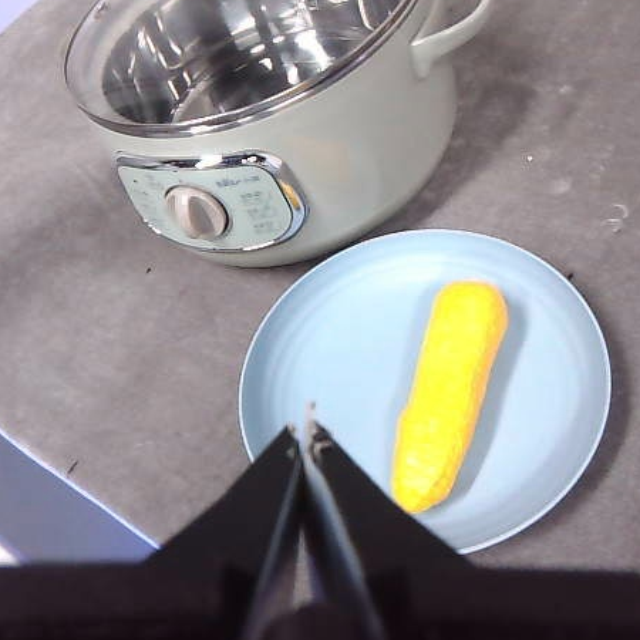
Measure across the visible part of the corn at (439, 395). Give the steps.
Real span ≈ 3.6 cm
Endpoints: (412, 387), (480, 407)
Span in the image = √((480 - 412)² + (407 - 387)²) = 71 px
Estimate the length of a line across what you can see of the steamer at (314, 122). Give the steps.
Real span ≈ 22.7 cm
Endpoints: (94, 122), (452, 122)
Span in the image = 452 - 94 = 358 px
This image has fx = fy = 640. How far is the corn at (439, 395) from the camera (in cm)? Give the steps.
Distance from the camera = focal length × real span / span in the image = 640 × 3.6 / 71 = 32.5 cm
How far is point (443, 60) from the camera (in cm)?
39.0
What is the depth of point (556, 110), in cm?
46.5
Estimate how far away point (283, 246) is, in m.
0.41
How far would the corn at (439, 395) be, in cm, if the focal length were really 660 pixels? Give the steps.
Distance from the camera = focal length × real span / span in the image = 660 × 3.6 / 71 = 33.5 cm
